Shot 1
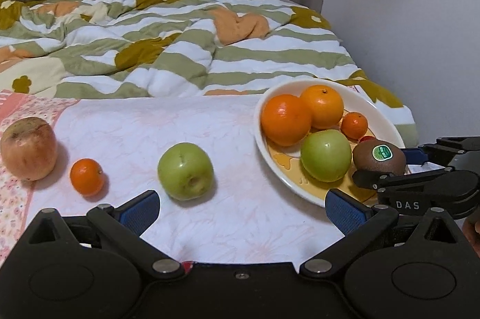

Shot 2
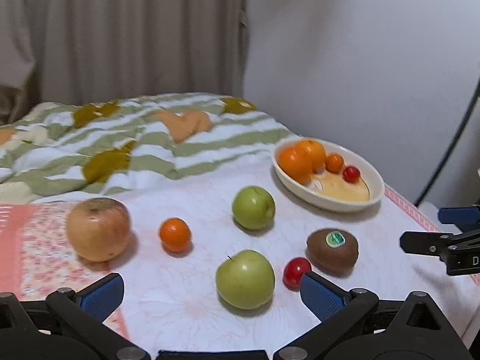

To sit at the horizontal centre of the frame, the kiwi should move left.
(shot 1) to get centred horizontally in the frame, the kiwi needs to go left.
